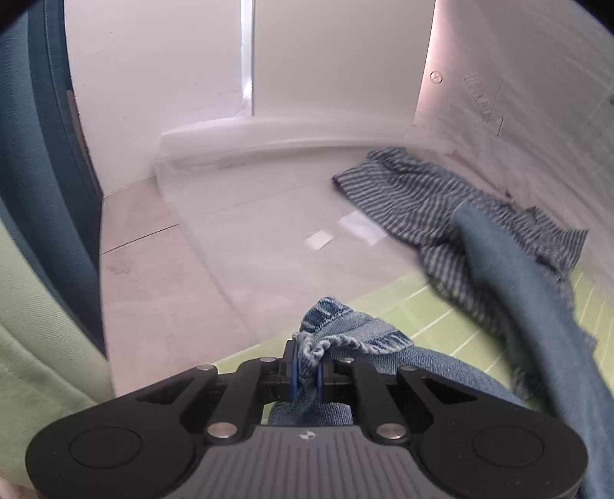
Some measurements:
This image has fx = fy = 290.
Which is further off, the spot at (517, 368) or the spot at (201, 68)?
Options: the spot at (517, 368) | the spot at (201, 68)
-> the spot at (201, 68)
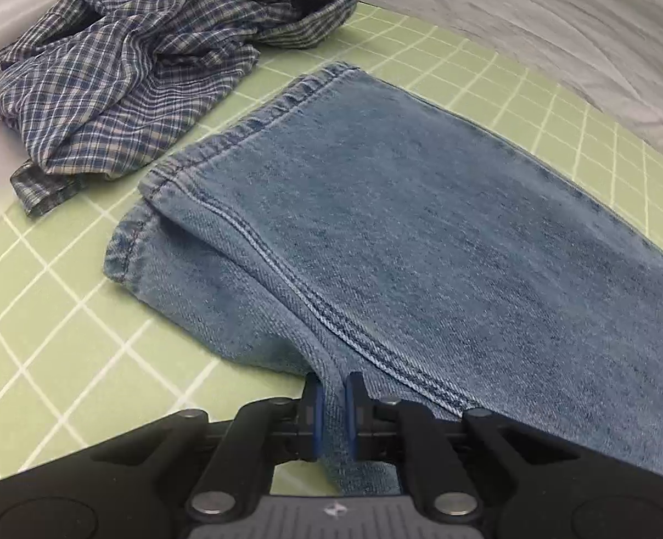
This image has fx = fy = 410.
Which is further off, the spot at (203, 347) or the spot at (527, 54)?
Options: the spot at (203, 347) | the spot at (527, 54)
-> the spot at (527, 54)
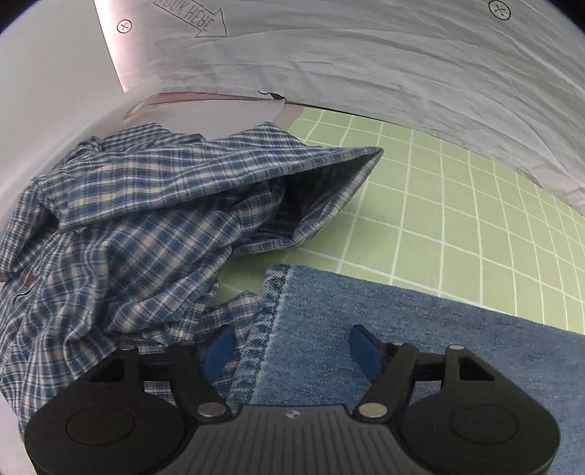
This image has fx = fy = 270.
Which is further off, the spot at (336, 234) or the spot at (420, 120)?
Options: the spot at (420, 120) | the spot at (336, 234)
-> the spot at (420, 120)
